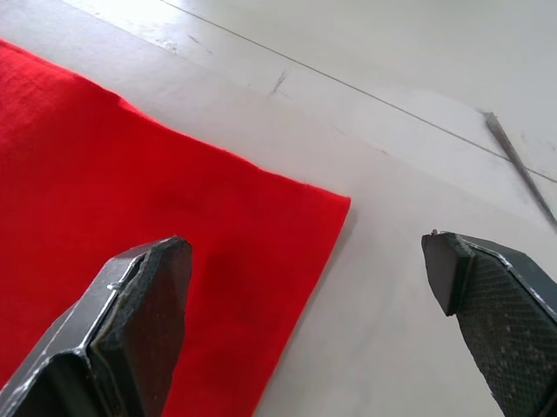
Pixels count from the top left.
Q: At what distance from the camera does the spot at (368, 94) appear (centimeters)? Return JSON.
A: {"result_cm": 18.3}
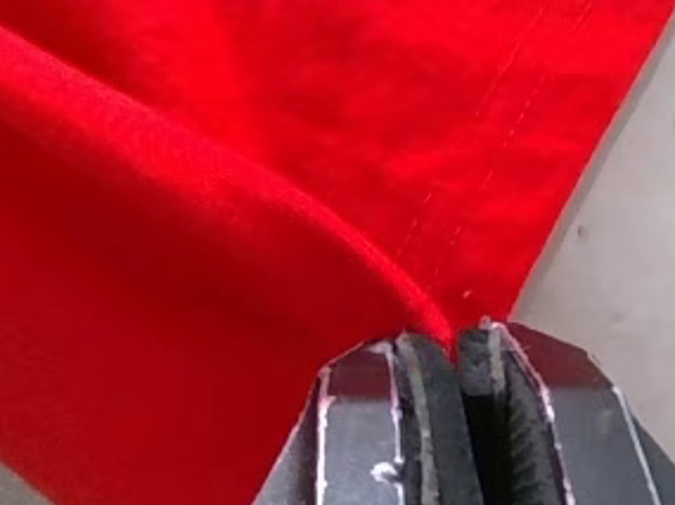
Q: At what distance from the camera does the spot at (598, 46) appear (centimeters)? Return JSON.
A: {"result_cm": 12.1}
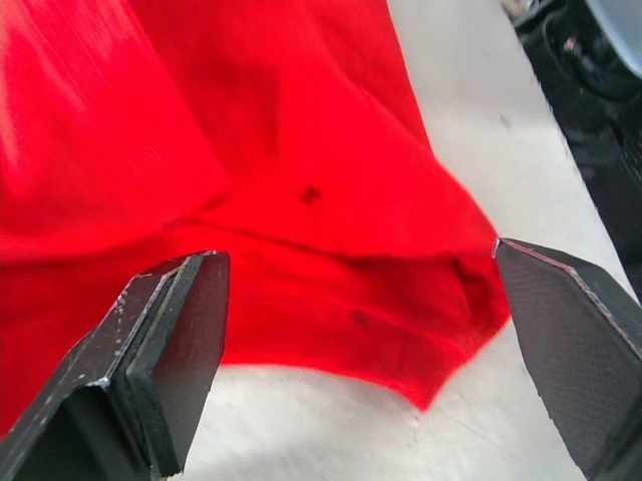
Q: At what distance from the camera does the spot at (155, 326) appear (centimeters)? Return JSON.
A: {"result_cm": 6.3}
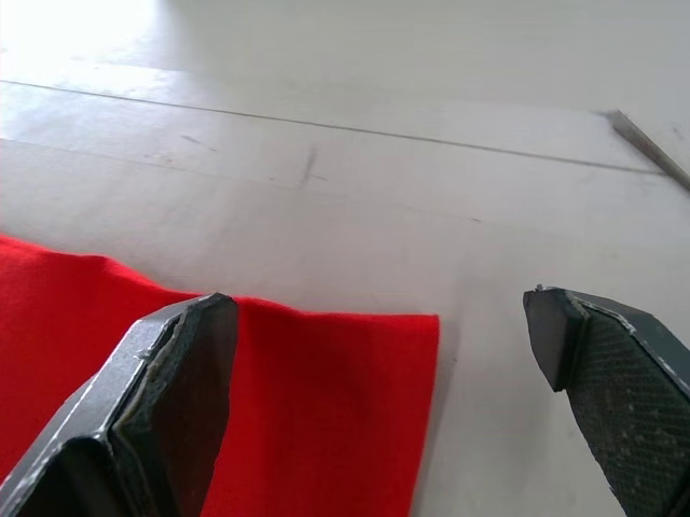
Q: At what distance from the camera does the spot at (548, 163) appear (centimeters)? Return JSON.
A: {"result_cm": 15.2}
